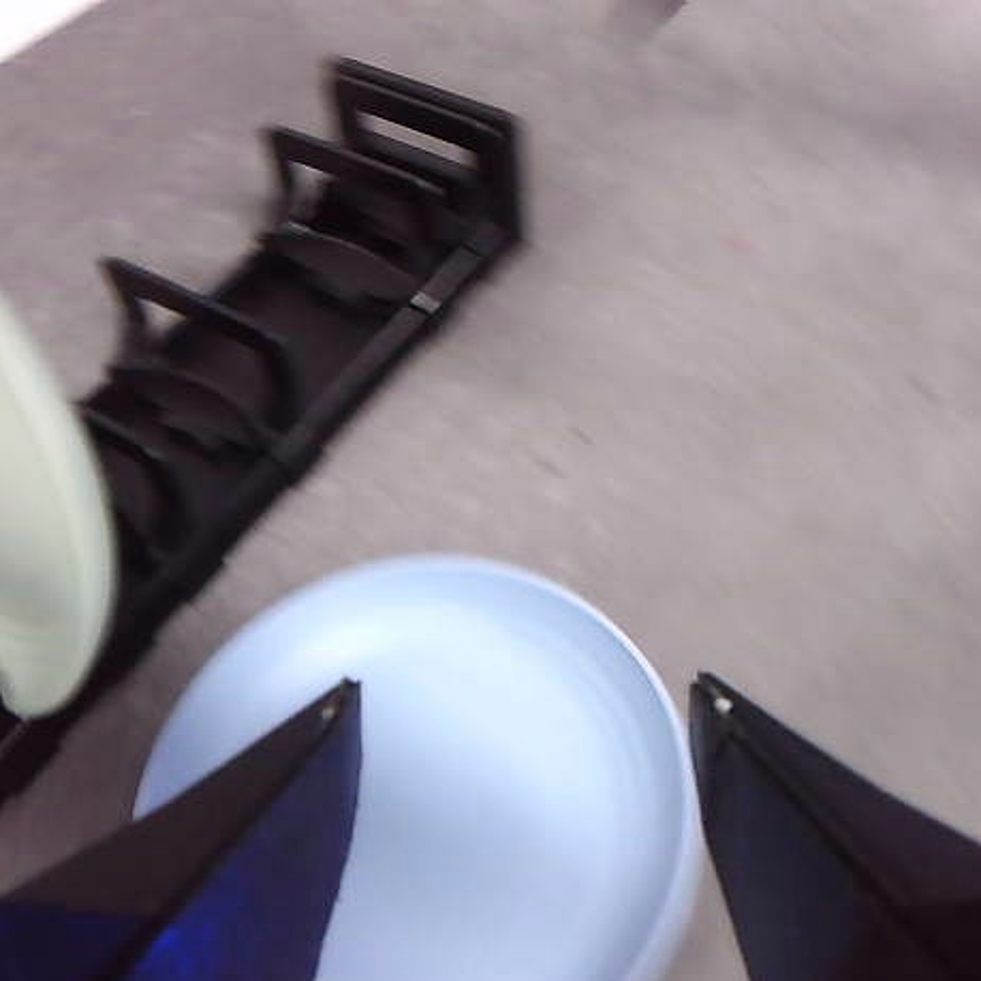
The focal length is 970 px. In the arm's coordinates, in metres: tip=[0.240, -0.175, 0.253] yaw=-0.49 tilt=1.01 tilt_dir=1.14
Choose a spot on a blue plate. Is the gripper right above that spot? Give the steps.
Blue plate: at (471, 749)
Going straight down, the gripper lands: below the picture
Gap right in the picture ≈ -0.046 m
Gap up in the picture ≈ 0.098 m
Picture right, in the arm's axes = (cos(yaw), sin(yaw)) = (cos(-0.49), sin(-0.49)) = (0.882, -0.471)
Picture up, in the arm's axes = (-sin(yaw), cos(yaw)) = (0.471, 0.882)
Move = gap right * picture right + gap up * picture up = -0.046 * (0.882, -0.471) + 0.098 * (0.471, 0.882) = (0.006, 0.108) m
Target = tip + move = (0.240, -0.175) + (0.006, 0.108) = (0.246, -0.067) m
Distance to move = sqrt(0.006^2 + 0.108^2) = 0.108 m
Lined up (within 0.02 m)? 0.108 >= 0.02, so no
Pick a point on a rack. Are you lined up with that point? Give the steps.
Rack: at (321, 281)
Going straight down, the gripper lands: below the picture
Gap right in the picture ≈ -0.130 m
Gap up in the picture ≈ 0.352 m
Picture right, in the arm's axes = (cos(yaw), sin(yaw)) = (cos(-0.49), sin(-0.49)) = (0.882, -0.471)
Picture up, in the arm's axes = (-sin(yaw), cos(yaw)) = (0.471, 0.882)
Move = gap right * picture right + gap up * picture up = -0.130 * (0.882, -0.471) + 0.352 * (0.471, 0.882) = (0.051, 0.372) m
Target = tip + move = (0.240, -0.175) + (0.051, 0.372) = (0.291, 0.197) m
Distance to move = sqrt(0.051^2 + 0.372^2) = 0.375 m
Lined up (within 0.02 m)? 0.375 >= 0.02, so no
